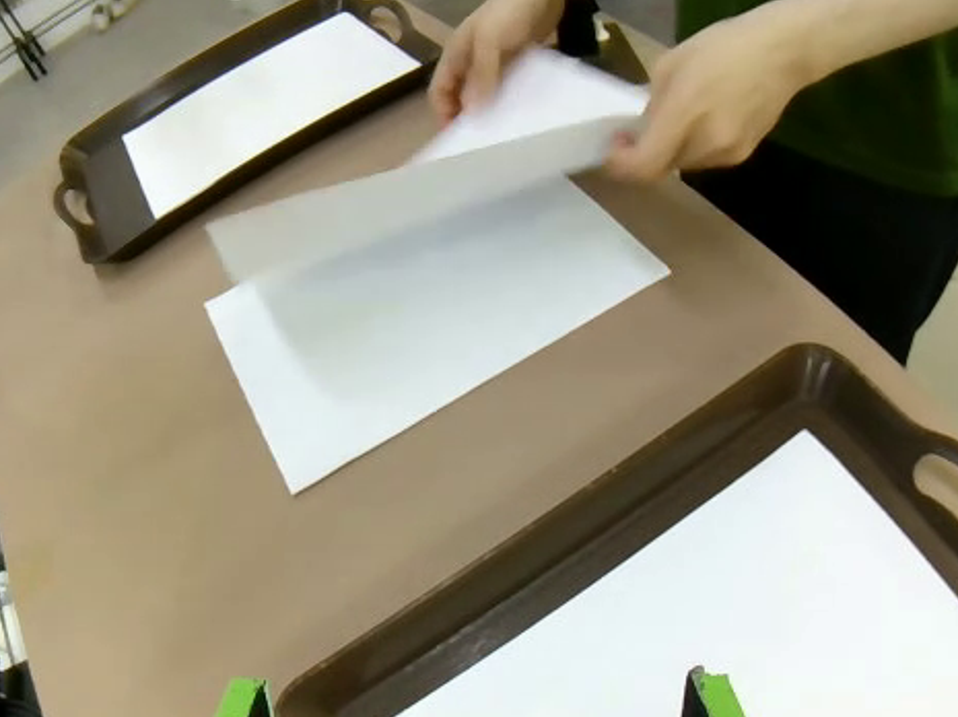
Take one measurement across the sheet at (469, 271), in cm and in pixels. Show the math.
Actual span ≈ 29.0 cm
Edge pixels: (249, 399), (589, 202)
Span in the image = sqrt((589 - 249)^2 + (399 - 202)^2) = 393 px
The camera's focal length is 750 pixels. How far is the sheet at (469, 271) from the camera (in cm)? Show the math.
Distance from the camera = focal length * actual span / span in the image = 750 * 29.0 / 393 = 55.3 cm
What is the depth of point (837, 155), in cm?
56.5
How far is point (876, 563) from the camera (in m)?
0.360
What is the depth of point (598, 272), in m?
0.498
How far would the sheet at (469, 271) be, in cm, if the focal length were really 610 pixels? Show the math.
Distance from the camera = focal length * actual span / span in the image = 610 * 29.0 / 393 = 45.0 cm
